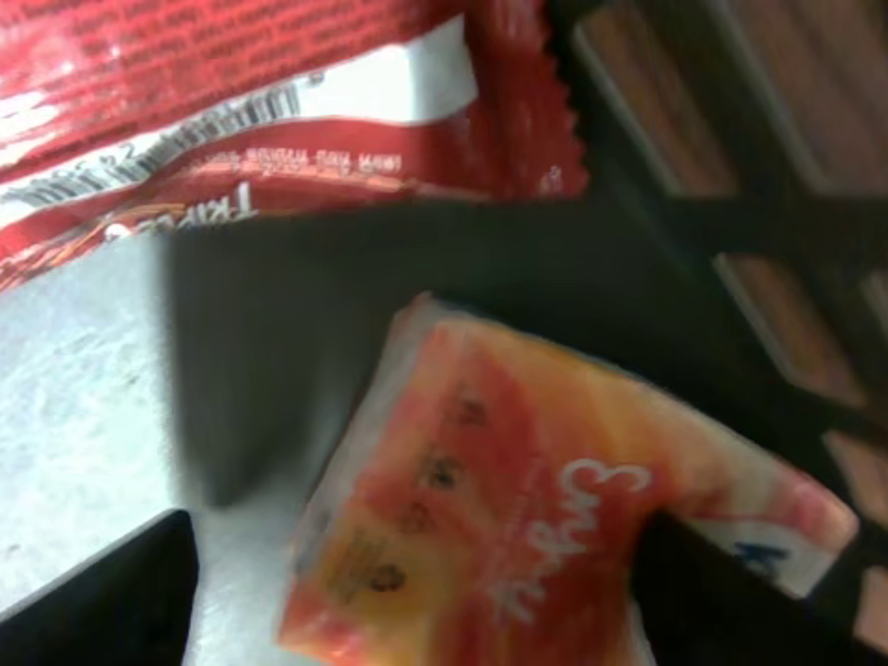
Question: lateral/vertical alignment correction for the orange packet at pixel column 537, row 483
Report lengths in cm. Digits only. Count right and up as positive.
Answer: (+1.8, +1.7)

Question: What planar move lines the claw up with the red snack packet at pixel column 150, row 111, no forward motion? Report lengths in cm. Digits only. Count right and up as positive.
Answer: (-2.9, +6.5)

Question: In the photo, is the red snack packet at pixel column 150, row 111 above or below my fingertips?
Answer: above

